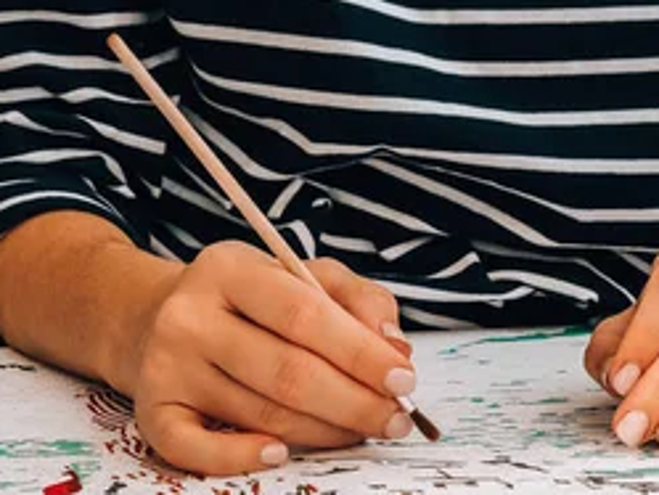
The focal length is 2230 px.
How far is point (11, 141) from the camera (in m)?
0.848
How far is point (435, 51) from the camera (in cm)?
85.0
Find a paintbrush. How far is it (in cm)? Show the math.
Pixel: (239, 199)
Edge pixels: (112, 35), (435, 438)
Span in pixels = √((435 − 112)² + (438 − 35)²) = 516 px
Real span ≈ 16.1 cm
Depth = focal length × real span / span in pixels = 2230 × 16.1 / 516 = 69.6 cm
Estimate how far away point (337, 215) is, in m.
0.880
